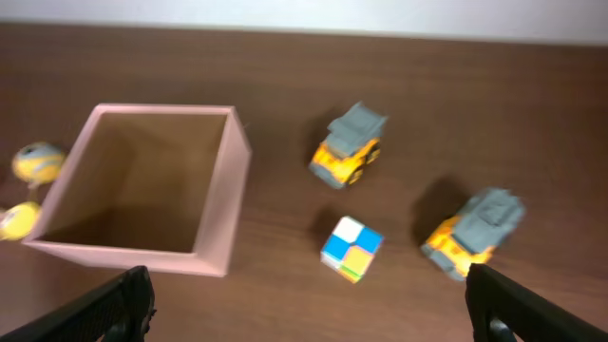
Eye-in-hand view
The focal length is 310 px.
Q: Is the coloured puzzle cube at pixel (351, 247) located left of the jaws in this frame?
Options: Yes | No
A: No
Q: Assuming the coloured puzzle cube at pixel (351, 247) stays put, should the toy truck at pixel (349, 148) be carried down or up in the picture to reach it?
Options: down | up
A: down
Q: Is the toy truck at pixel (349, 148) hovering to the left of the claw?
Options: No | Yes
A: No
